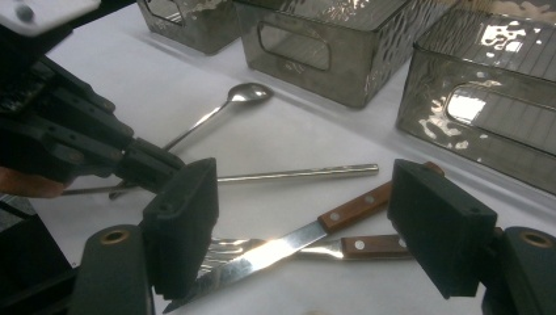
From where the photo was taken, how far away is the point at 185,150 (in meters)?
0.258

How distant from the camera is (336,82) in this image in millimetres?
257

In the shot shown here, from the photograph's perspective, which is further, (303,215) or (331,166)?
(331,166)

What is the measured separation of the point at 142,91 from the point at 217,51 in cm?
10.6

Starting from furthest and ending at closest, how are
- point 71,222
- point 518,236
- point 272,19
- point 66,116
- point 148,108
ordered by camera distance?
point 148,108 > point 272,19 > point 71,222 > point 66,116 > point 518,236

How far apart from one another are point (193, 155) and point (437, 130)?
201 mm

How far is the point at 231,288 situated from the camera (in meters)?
0.176

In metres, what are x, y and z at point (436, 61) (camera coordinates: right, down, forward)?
(0.104, -0.064, 0.185)

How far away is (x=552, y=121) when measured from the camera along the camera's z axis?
0.233 metres

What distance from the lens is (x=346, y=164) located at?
22.9 cm

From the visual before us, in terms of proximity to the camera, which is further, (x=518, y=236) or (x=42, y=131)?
(x=42, y=131)

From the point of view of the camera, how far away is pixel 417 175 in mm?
87

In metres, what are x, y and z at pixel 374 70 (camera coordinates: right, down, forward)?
(0.083, -0.076, 0.242)

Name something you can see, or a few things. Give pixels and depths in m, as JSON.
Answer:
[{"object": "wooden-handled knife", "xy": [282, 246], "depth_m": 0.182}, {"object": "wooden-handled fork", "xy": [367, 246], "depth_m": 0.174}]

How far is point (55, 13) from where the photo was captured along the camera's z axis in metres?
0.127

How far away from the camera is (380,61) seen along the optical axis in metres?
0.245

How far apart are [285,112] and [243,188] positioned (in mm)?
93

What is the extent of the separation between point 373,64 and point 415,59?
0.045 m
